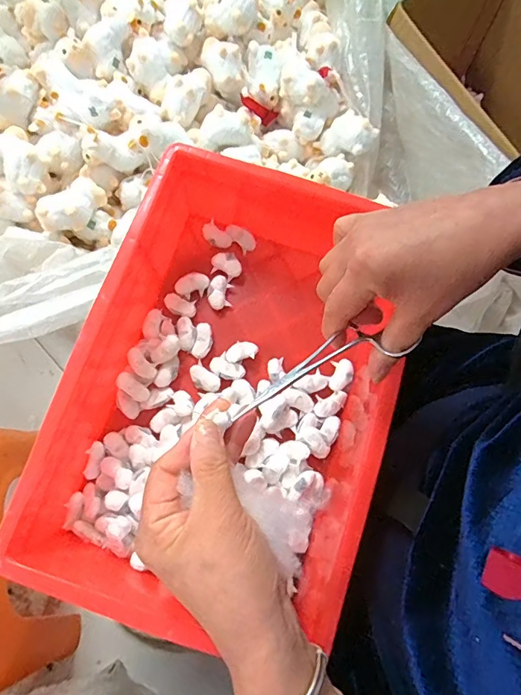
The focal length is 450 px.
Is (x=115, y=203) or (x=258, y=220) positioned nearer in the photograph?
(x=258, y=220)

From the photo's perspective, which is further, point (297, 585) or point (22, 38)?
point (22, 38)

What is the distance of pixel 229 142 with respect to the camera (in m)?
0.851

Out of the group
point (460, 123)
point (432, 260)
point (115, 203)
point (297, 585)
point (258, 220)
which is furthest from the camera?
point (115, 203)

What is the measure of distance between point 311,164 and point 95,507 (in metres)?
0.765

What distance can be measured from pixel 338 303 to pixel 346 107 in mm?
767

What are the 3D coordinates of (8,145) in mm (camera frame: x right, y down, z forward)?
(-438, -350, 762)

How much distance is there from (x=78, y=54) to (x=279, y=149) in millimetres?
410

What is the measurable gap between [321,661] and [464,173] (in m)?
0.732

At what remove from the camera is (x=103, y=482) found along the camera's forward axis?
401mm

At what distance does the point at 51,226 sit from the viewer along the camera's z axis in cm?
78.0

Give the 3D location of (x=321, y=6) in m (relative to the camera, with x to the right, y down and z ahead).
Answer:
(0.136, -0.765, 1.001)

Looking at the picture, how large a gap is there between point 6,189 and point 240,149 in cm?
42.3

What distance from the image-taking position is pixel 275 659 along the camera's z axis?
0.797 ft

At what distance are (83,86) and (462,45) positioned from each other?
2.486ft

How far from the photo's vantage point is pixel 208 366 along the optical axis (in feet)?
1.417

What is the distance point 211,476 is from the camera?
0.261m

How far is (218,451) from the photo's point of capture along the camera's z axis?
0.271 meters

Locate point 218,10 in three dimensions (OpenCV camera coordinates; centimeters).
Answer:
(-8.3, -65.8, 86.4)

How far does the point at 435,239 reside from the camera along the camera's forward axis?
26.9cm

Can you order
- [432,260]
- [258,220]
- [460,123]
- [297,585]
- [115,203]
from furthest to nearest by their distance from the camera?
[115,203]
[460,123]
[258,220]
[297,585]
[432,260]

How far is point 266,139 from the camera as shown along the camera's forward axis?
2.933ft
